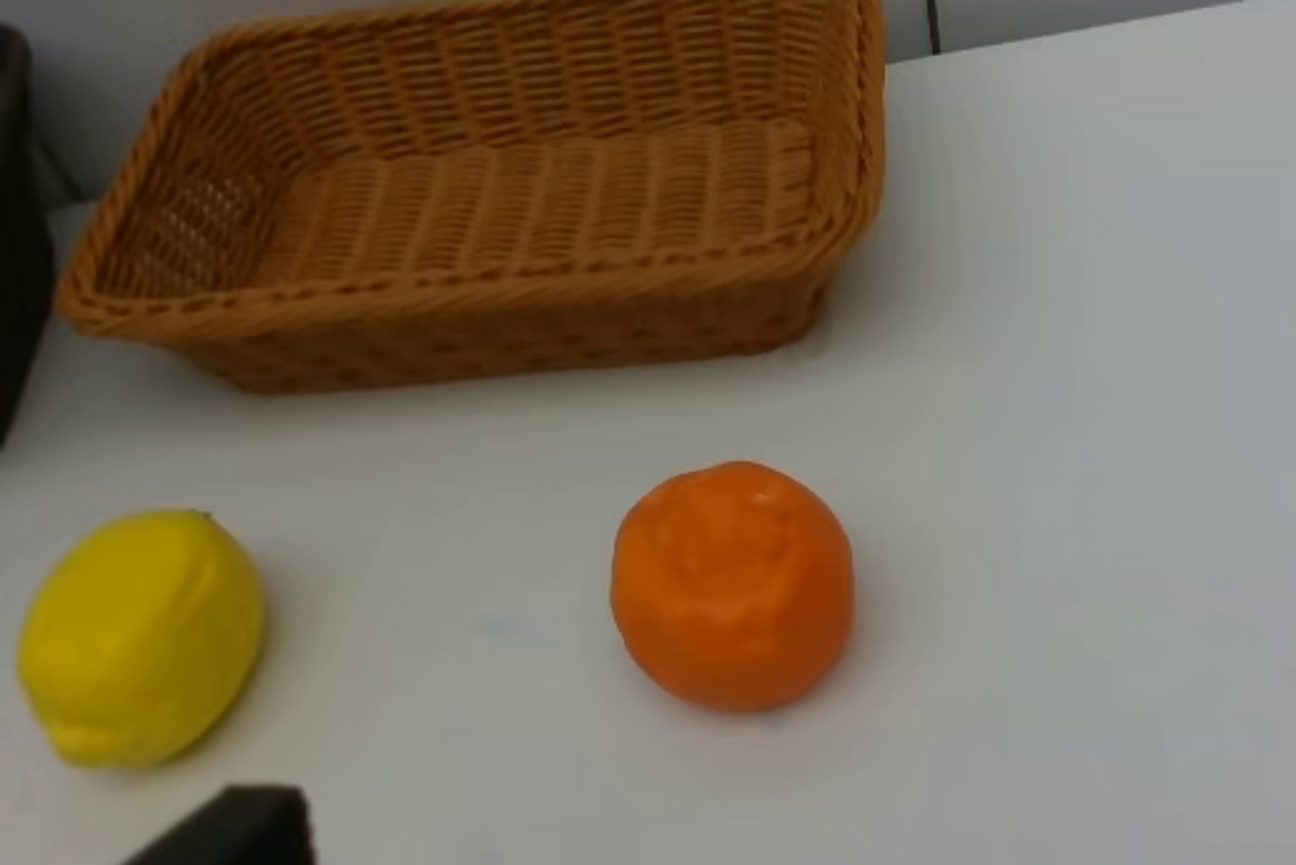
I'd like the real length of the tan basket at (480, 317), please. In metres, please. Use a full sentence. The overall length of the tan basket at (480, 317) works out to 0.290m.
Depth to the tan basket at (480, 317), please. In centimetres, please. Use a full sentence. The z-distance from the camera to the tan basket at (480, 317) is 49.8cm.
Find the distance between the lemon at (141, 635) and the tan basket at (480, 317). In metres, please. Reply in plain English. Straight-line distance, the lemon at (141, 635) to the tan basket at (480, 317): 0.142m.
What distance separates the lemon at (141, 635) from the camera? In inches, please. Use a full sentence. The estimated depth of the lemon at (141, 635) from the camera is 17.2in.
